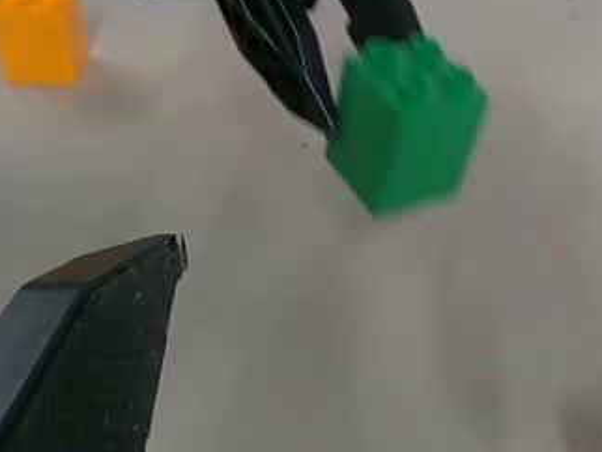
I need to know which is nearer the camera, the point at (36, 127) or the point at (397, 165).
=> point at (397, 165)
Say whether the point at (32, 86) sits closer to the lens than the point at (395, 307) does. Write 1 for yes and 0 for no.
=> 0
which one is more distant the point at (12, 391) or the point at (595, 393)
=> point at (595, 393)
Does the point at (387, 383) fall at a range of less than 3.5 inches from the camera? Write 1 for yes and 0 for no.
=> 0
